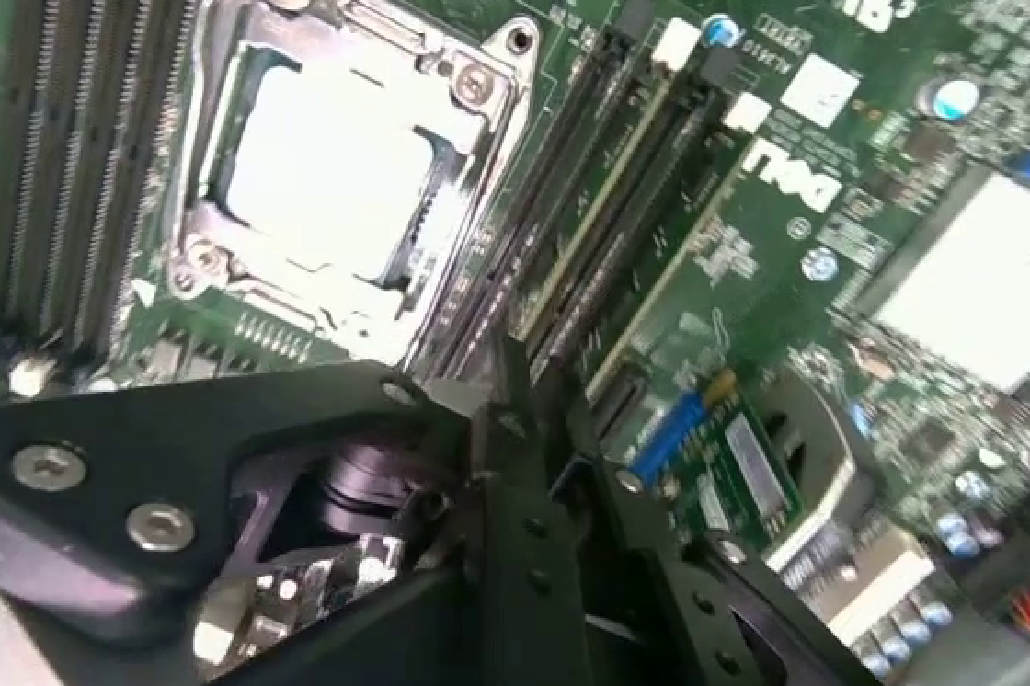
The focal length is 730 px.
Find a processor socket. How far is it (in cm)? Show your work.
Position in the image: (354, 135)
Edges: (184, 148), (490, 195)
Span in pixels = √((490 - 184)² + (195 - 148)²) = 310 px
Real span ≈ 7.7 cm
Distance = focal length × real span / span in pixels = 730 × 7.7 / 310 = 18.1 cm
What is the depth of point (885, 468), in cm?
21.6
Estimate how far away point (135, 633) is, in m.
0.067
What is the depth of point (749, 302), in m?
0.193
